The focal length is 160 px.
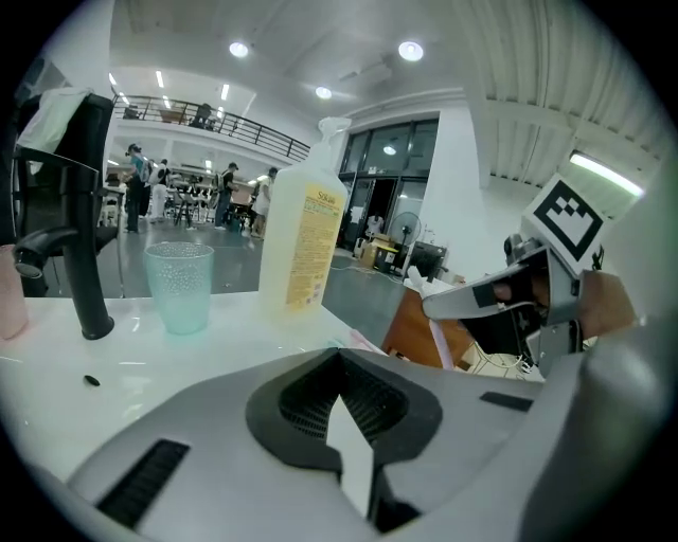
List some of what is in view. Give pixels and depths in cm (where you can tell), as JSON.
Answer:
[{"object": "yellow label", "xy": [303, 229], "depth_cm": 19.3}, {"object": "black tap", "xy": [79, 233]}, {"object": "translucent teal cup", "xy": [178, 284]}]

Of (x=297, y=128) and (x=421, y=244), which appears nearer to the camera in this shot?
(x=421, y=244)

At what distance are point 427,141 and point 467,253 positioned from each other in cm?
323.7

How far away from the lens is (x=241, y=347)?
16.4 centimetres

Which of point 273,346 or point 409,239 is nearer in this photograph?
point 273,346

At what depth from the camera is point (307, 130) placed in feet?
16.133

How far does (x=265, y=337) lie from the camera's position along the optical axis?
0.194m

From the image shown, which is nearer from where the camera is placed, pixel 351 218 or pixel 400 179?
pixel 400 179

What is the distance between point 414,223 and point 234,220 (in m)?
4.441

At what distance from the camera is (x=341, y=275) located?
2.542 m

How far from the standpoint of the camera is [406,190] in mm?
3899

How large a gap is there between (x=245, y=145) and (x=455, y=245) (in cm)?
643.2

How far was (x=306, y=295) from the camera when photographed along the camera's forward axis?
0.238 meters

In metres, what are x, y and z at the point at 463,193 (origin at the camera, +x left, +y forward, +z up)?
(-2.669, 2.650, 1.630)

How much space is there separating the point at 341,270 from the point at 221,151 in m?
5.199

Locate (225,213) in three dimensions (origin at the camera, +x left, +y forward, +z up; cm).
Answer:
(293.8, 359.4, 151.2)

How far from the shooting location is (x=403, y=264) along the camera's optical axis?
3.675 meters

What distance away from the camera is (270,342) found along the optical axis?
0.189 metres
